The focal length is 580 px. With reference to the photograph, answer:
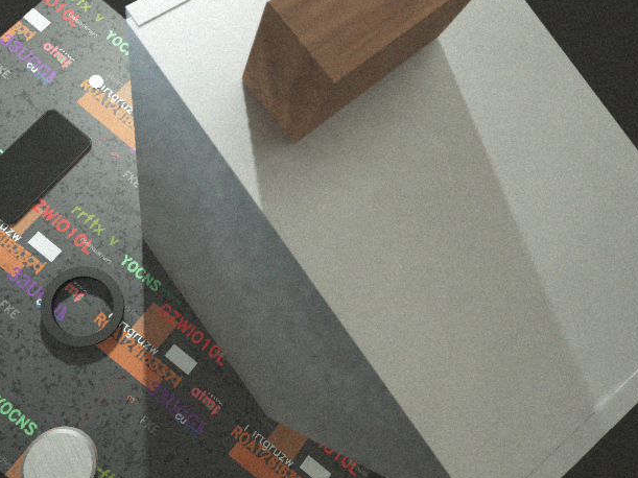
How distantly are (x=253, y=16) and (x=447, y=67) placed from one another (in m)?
0.106

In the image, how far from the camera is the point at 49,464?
65.8cm

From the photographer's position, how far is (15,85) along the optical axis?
2.507 feet

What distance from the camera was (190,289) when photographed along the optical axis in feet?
2.190

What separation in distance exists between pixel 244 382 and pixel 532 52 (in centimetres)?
55.6

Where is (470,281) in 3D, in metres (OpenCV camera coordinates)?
(0.074, 0.021, 0.297)

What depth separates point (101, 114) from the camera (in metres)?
0.790

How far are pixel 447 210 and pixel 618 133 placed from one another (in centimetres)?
11.6

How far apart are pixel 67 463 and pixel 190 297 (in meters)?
0.241

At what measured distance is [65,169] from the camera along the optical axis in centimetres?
75.4

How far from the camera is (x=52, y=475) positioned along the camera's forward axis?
657 mm

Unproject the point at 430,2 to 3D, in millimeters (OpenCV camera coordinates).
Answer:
(45, -96, 244)

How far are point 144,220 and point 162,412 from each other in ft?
0.851

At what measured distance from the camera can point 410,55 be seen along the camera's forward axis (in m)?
0.308

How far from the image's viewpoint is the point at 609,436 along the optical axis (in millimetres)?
1799

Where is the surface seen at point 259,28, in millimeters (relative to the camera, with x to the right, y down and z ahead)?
(-25, -87, 241)

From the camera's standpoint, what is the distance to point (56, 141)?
75.7cm
